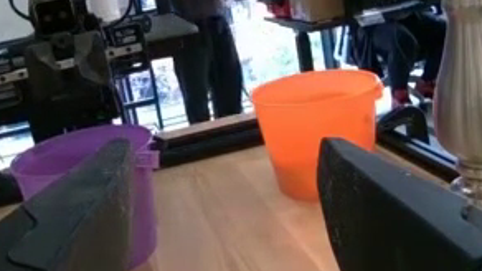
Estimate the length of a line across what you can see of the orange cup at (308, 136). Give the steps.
Physical size ~ 12.2 cm
Edge pixels: (267, 148), (375, 117)
Apparent size = sqrt((375 - 267)**2 + (148 - 117)**2) = 112 px
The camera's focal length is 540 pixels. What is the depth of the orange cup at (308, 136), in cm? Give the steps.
Distance = focal length * physical size / apparent size = 540 * 12.2 / 112 = 58.8 cm
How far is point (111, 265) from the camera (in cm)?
8.6
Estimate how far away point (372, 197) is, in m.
0.082
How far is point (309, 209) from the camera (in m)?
0.579
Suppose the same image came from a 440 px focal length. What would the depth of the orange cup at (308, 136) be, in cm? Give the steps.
Distance = focal length * physical size / apparent size = 440 * 12.2 / 112 = 47.9 cm
